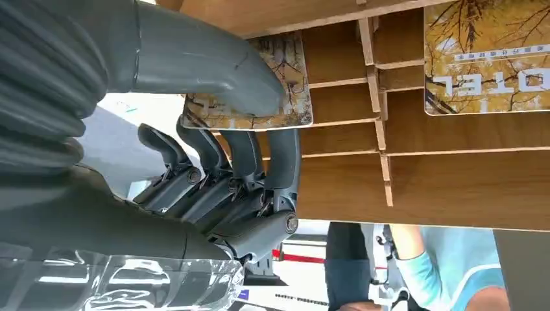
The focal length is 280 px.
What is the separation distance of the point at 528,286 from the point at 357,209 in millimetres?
153

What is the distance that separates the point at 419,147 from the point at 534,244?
0.583 feet

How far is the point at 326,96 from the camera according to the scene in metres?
0.16

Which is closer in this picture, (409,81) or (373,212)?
(409,81)

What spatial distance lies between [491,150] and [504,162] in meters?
0.06

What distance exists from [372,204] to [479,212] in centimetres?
6.3

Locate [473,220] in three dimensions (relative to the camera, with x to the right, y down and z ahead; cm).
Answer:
(12.1, 3.8, 16.9)

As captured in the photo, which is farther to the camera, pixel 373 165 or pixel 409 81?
pixel 373 165

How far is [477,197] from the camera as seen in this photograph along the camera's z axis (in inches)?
6.83

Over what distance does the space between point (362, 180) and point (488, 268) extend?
2.295 feet

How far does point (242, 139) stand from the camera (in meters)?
0.15

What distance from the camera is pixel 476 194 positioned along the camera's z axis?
175mm

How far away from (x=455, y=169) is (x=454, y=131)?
0.05 metres

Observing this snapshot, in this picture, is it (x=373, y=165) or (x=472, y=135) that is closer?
(x=472, y=135)

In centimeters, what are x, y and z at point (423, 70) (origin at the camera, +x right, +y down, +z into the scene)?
(7.0, -4.1, 13.2)

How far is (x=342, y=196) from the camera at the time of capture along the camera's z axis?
21.2 cm

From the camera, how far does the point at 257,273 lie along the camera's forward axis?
55.39 inches

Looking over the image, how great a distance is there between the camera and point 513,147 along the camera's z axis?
0.13 m

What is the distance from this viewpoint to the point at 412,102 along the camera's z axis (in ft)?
0.54

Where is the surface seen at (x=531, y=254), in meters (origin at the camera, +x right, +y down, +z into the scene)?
(0.211, 0.080, 0.229)

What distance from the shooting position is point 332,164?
227 millimetres
